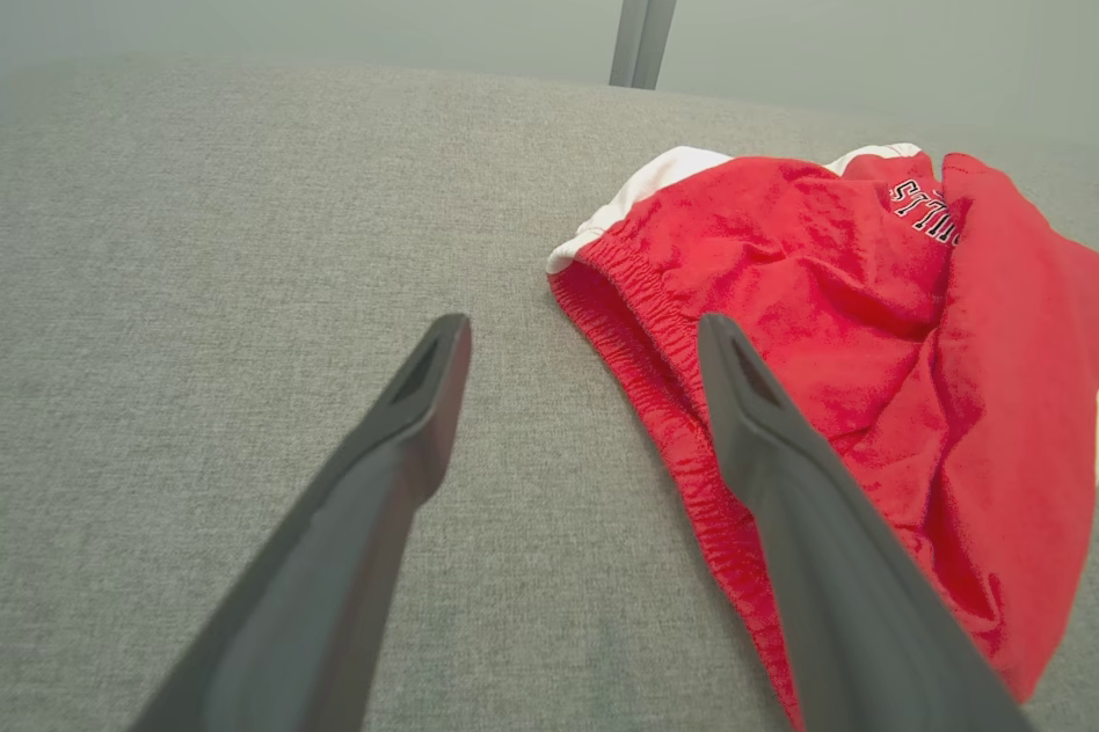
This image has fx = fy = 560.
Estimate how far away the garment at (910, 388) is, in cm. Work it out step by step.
Physical size ≈ 21.6 cm
Endpoints: (783, 160), (1054, 645)
Size in pixels = √((1054 − 783)² + (645 − 160)²) = 556 px
Depth = focal length × physical size / size in pixels = 560 × 21.6 / 556 = 21.8 cm
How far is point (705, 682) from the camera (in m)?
0.16
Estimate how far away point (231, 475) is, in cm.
17.3
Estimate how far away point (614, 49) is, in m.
0.75
